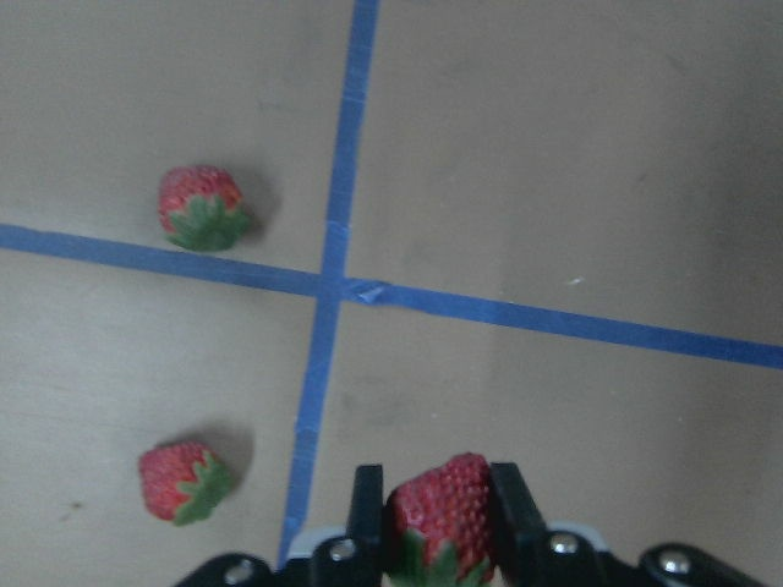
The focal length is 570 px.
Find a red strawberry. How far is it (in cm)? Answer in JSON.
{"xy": [186, 479], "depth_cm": 21.5}
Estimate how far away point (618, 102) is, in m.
0.236
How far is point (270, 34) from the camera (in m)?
0.227
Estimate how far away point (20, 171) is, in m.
0.227
